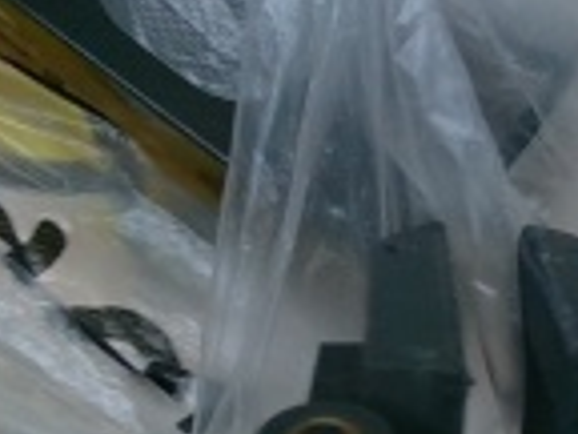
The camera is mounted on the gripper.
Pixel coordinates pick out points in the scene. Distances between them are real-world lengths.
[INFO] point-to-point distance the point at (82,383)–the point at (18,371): 0.5 in
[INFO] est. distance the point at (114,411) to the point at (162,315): 0.8 in
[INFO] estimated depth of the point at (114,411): 6.6 in
